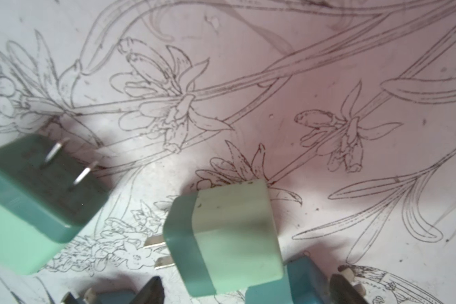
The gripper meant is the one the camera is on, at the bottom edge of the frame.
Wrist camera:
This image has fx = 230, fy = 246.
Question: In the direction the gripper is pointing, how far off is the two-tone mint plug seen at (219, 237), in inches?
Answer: 0.4

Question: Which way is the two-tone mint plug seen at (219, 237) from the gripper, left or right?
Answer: left

